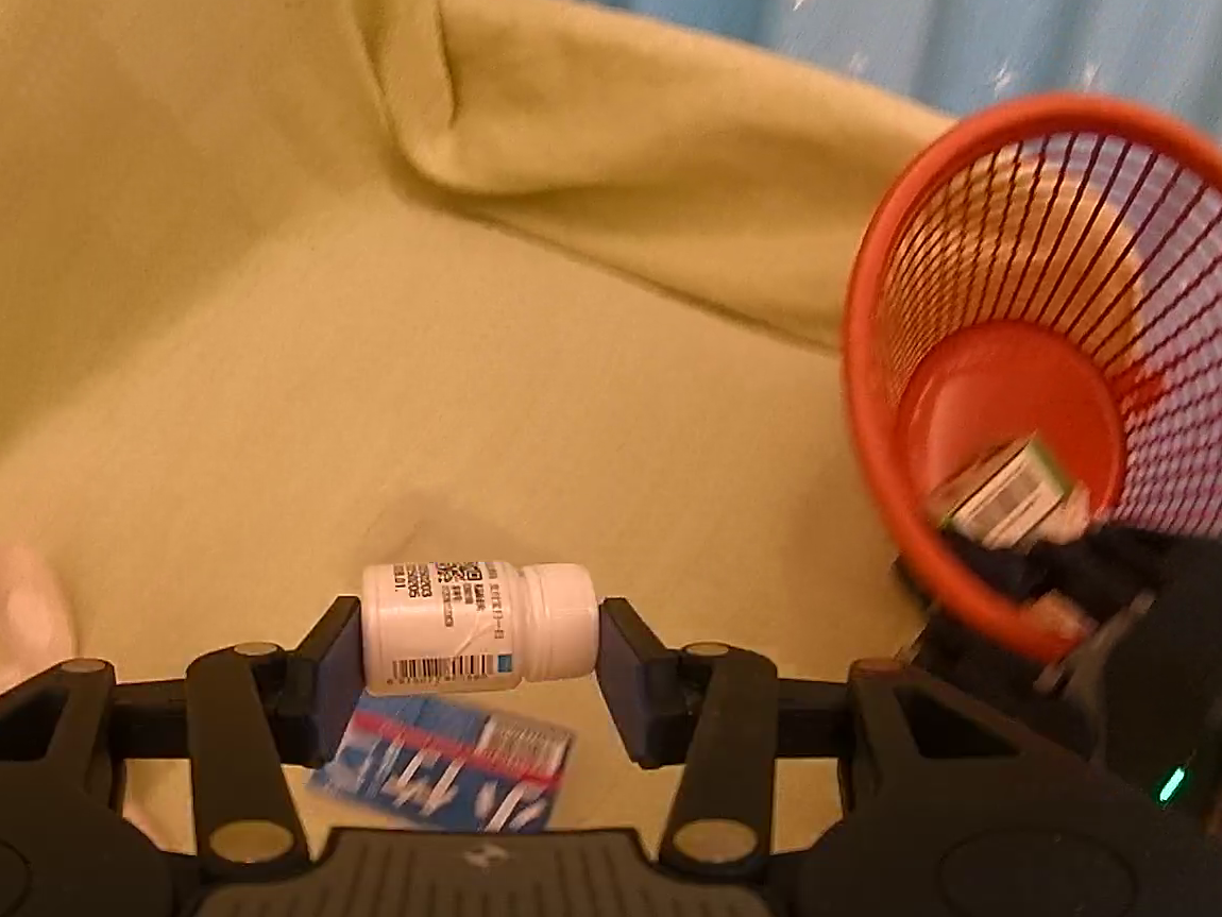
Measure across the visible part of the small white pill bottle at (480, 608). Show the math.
Physical size ≈ 2.3 cm
Endpoints: (479, 562), (482, 691)
Apparent size = √((482 − 479)² + (691 − 562)²) = 129 px
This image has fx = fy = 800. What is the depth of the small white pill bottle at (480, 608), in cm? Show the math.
Depth = focal length × physical size ÷ apparent size = 800 × 2.3 ÷ 129 = 14.3 cm
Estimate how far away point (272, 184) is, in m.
0.472
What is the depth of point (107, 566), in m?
0.327
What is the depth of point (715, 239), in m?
0.486
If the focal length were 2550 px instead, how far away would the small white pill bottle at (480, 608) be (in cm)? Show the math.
Depth = focal length × physical size ÷ apparent size = 2550 × 2.3 ÷ 129 = 45.5 cm
